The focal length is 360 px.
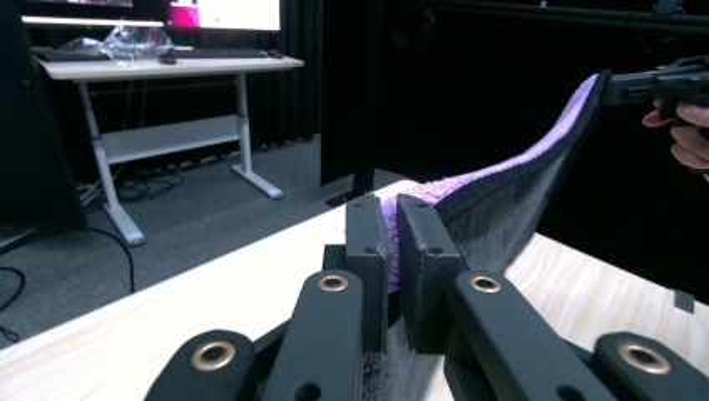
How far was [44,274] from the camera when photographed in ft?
4.878

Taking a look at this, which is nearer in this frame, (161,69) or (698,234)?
(698,234)

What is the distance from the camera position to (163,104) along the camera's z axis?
210.7 cm

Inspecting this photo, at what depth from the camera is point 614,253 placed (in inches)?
40.62

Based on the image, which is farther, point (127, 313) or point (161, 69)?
point (161, 69)

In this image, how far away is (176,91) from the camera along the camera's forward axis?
214.1 cm

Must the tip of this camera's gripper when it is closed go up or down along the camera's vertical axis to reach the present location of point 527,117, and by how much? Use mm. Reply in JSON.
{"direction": "up", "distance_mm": 269}

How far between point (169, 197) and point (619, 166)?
213.2 centimetres

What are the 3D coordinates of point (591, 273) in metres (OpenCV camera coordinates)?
(0.371, 0.114, 0.565)

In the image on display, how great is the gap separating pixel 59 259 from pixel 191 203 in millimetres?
668

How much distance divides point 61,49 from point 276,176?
127.9 centimetres

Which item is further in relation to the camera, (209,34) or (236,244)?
(209,34)

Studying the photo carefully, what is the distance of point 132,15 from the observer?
180.2 cm

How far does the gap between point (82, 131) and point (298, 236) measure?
1884 mm

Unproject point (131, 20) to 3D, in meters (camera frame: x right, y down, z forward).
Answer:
(-1.014, -0.818, 1.633)

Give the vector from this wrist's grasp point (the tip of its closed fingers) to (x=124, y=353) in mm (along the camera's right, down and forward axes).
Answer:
(-256, 156, 272)

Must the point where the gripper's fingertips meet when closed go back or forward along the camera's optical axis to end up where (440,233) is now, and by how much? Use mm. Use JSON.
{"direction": "back", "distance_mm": 30}

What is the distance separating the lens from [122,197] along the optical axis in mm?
2076

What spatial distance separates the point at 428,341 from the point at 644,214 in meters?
1.147

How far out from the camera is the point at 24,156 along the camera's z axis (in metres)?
1.332

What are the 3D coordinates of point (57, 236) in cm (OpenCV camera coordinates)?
(-141.1, 16.9, 170.9)

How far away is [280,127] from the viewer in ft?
9.711

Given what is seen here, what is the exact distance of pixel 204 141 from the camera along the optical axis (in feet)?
7.301

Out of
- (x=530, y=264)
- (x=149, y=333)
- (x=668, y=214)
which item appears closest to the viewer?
(x=149, y=333)

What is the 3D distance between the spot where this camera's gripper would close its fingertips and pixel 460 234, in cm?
3.5

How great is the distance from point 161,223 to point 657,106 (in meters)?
2.023

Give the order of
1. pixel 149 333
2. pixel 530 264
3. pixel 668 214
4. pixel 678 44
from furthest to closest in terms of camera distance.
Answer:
pixel 668 214, pixel 678 44, pixel 530 264, pixel 149 333
